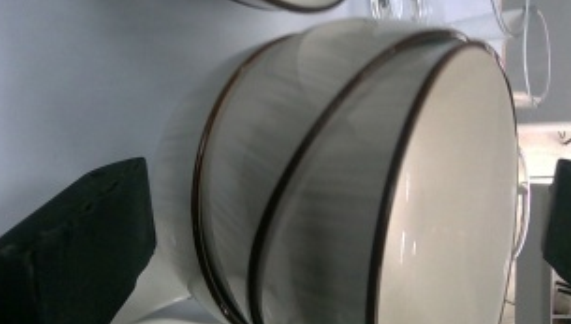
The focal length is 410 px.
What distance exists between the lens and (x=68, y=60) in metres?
0.150

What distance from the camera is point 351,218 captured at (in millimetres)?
81

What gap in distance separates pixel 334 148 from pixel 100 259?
4.9cm

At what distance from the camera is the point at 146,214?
8.5cm

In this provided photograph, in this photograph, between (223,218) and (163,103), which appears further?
(163,103)

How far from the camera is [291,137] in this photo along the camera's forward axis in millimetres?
97

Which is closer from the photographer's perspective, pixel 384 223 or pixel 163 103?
pixel 384 223

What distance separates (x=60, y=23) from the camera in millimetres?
148

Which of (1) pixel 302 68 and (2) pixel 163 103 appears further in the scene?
(2) pixel 163 103

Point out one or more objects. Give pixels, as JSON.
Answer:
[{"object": "bowls", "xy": [446, 206]}]

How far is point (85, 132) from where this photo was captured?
0.154 m

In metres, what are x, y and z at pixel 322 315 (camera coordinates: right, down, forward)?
(0.008, 0.032, 0.084)

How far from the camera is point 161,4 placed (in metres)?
0.174

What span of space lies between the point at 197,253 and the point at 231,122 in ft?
0.125

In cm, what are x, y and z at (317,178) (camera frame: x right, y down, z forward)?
(0.7, 0.4, 8.8)

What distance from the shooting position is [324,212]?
8.5 cm

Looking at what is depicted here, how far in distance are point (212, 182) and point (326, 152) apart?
0.038m

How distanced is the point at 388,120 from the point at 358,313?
0.039 m
